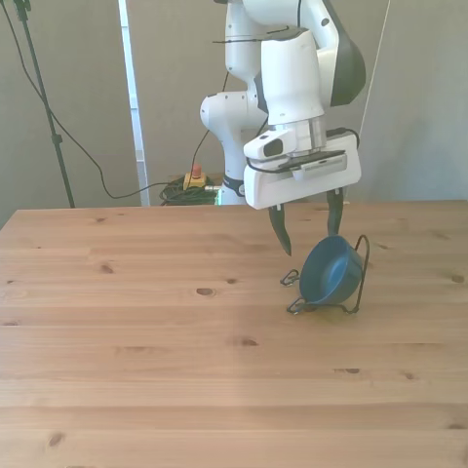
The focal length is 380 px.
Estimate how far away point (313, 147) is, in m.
0.586
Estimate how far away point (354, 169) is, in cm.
63.8
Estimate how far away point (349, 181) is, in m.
0.644
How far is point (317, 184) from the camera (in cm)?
63.2
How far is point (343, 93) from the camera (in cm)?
62.9
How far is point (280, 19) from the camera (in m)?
0.738
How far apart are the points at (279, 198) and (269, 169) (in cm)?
5.3
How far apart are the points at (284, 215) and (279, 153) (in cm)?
11.0
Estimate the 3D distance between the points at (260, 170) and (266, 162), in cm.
1.5
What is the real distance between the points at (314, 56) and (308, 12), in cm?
20.1
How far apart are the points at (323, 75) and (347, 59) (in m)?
0.042
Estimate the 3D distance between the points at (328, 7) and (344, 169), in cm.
29.1
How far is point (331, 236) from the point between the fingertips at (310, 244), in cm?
4.0
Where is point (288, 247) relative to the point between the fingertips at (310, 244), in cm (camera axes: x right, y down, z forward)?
-4.5, 0.4, -2.1
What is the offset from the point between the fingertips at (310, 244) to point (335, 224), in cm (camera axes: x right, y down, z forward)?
4.0, -3.4, -1.3
